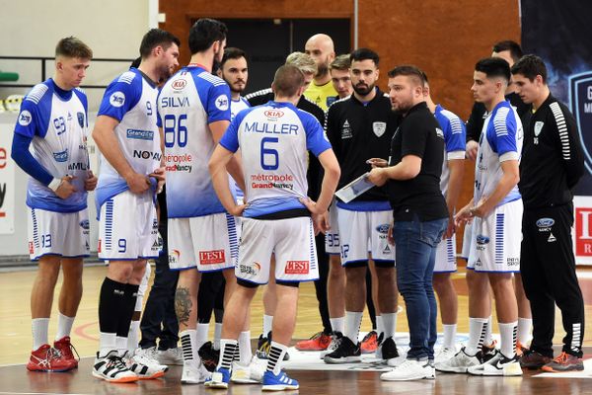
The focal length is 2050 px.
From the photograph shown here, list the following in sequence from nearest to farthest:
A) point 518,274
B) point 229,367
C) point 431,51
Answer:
point 229,367 → point 518,274 → point 431,51

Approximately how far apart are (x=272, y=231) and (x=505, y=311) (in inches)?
79.7

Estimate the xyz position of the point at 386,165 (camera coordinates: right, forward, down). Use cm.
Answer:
(63, 1438, -22)

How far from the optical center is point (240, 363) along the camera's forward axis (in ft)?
44.8

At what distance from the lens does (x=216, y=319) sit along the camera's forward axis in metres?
15.9

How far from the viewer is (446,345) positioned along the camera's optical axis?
14995 mm

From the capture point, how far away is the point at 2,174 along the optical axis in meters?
27.6

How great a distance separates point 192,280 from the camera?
13.6 m

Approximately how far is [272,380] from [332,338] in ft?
11.1

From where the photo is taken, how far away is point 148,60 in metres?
14.0

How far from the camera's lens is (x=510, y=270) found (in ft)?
46.4

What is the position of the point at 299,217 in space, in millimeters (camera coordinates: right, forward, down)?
(22, 13085, 129)

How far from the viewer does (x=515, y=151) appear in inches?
550

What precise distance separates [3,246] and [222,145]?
15.3m

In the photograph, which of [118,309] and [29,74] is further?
[29,74]

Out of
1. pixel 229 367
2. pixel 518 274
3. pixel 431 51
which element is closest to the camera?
pixel 229 367

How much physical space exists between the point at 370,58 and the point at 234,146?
2.54 m

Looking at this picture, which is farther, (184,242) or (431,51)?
(431,51)

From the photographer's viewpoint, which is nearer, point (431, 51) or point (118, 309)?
point (118, 309)

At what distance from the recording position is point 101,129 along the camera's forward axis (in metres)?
13.6

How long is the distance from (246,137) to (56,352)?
2.61 meters

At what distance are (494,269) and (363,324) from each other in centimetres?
461

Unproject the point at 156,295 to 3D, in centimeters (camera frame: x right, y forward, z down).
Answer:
(-105, 1545, 74)
